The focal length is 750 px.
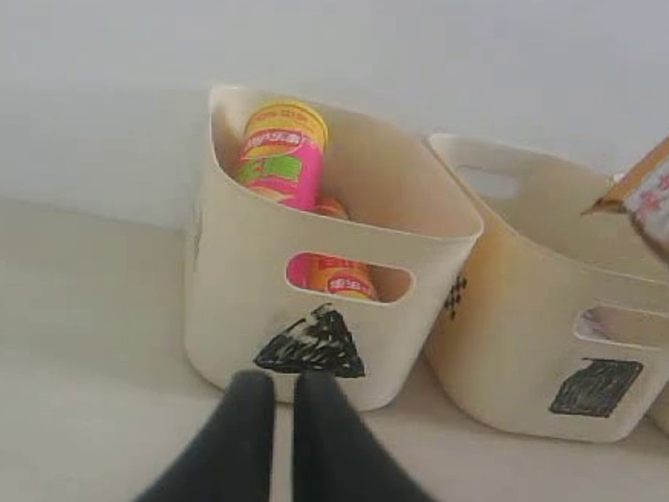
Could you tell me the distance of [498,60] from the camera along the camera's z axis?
64.6cm

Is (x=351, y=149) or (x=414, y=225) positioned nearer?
(x=414, y=225)

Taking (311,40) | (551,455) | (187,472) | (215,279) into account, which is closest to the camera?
(187,472)

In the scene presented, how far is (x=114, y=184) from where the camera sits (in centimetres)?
64.6

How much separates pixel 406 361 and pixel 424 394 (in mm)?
66

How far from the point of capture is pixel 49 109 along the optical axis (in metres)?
0.605

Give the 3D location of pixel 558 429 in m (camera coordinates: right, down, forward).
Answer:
(0.156, 0.125, 0.539)

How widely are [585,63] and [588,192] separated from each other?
0.366 ft

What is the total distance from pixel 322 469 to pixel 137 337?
452mm

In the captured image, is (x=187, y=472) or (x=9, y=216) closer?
(x=187, y=472)

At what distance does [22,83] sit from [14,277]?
164mm

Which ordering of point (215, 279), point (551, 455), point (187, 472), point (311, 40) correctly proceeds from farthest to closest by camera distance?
point (311, 40)
point (551, 455)
point (215, 279)
point (187, 472)

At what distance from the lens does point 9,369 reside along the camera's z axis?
44.7cm

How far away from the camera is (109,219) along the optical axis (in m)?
0.659

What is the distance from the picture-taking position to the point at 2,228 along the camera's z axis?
1.948 feet

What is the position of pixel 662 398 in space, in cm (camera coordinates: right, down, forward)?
(25.3, 11.4, 60.3)

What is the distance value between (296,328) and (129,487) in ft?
0.430

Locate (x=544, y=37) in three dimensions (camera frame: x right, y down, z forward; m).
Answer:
(0.174, -0.178, 0.640)

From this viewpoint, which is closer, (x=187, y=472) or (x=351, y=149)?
(x=187, y=472)

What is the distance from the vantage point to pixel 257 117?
0.606 meters

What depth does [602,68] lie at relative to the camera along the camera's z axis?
665 millimetres

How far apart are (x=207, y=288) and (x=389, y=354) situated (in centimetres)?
12.3

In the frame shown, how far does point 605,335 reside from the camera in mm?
501
